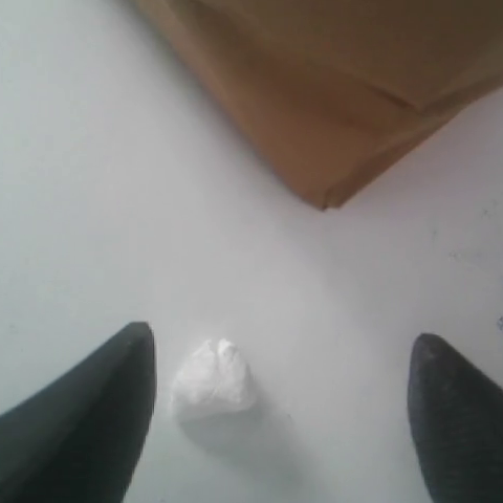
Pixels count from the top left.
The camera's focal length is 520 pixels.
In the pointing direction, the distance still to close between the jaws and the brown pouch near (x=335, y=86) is 25 mm.
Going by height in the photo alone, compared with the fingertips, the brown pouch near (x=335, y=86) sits higher.
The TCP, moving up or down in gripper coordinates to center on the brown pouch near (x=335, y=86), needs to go 61 mm up.
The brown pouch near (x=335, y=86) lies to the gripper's right.
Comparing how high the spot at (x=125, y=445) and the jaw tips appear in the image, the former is lower.
